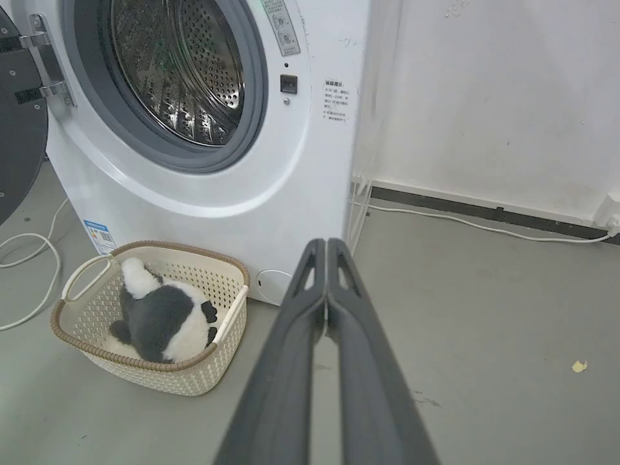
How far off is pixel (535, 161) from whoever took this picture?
0.835 m, roughly.

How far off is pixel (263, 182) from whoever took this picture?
0.511 m, roughly.

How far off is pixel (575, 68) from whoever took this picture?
0.689 m, roughly.

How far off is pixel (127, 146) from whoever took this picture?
0.567 m, roughly.

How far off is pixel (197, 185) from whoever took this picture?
0.566 m, roughly.

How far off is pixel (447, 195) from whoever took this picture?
0.961 m, roughly.

